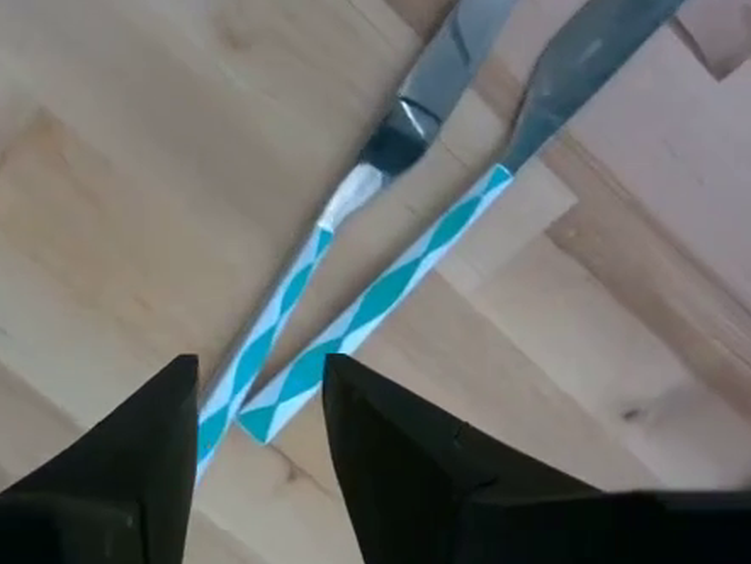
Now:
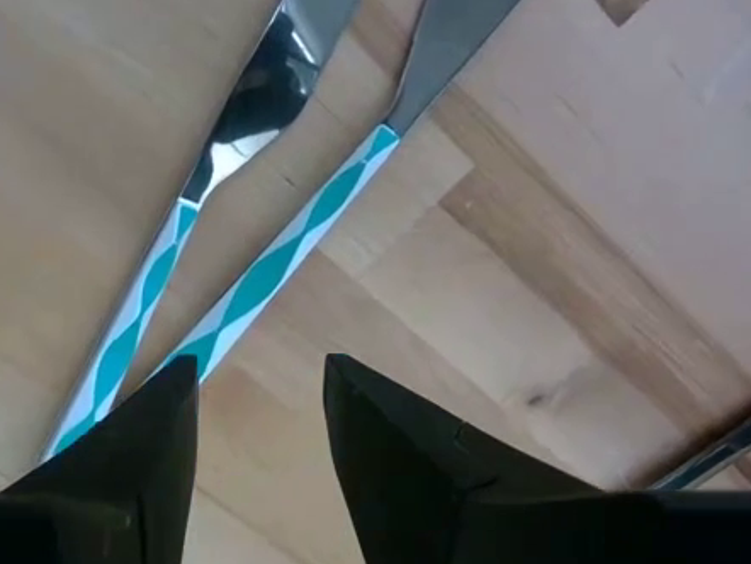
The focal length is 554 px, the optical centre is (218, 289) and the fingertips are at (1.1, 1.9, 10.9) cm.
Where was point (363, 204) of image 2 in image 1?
[477, 232]
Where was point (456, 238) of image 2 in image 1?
[559, 263]
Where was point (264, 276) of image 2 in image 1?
[385, 291]
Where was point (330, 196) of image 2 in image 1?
[448, 224]
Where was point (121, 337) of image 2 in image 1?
[259, 339]
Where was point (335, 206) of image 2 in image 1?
[452, 233]
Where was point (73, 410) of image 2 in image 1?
[214, 399]
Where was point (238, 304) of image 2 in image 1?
[361, 315]
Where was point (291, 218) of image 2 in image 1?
[411, 243]
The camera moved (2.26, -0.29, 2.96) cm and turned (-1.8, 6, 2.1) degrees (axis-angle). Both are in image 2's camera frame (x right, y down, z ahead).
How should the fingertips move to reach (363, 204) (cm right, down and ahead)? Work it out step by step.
In image 1: (477, 232)
Lens distortion: small
Without the rotation = (477, 232) rotated by (1.8, -6, -2.1) degrees = (408, 209)
Parallax in x = 408 - 363 = 45 px
Pixels from centre = 408 - 218 = 190 px
Depth = (focal length × move right - pixels from centre × move ahead) / parallax = (554 × 2.26 - 190 × 2.96) / 45 = (1252.04 - 562.4) / 45 = 689.64 / 45 = 15.3 cm
Right of the camera = (x - centre x) × depth / focal length = (363 - 218) × 15.3 / 554 = 4.0 cm
Down from the camera = (y - centre y) × depth / focal length = (204 - 289) × 15.3 / 554 = -2.3 cm
Offset = (right, down, depth) - fingertips = (4.0, -2.3, 15.3) - (1.1, 1.9, 10.9) = (2.9, -4.2, 4.4) cm
Between the fingers? no
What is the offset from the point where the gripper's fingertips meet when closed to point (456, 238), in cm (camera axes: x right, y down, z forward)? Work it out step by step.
In image 1: (559, 263)
Lens distortion: small, but the point shifts too little to triangulate reliably
Estimated depth ≈ 15.5 cm
Right of the camera = (x - centre x) × depth / focal length = (456 - 218) × 15.5 / 554 = 6.7 cm
Down from the camera = (y - centre y) × depth / focal length = (238 - 289) × 15.5 / 554 = -1.4 cm
Offset = (right, down, depth) - fingertips = (6.7, -1.4, 15.5) - (1.1, 1.9, 10.9) = (5.6, -3.3, 4.6) cm
Between the fingers? no
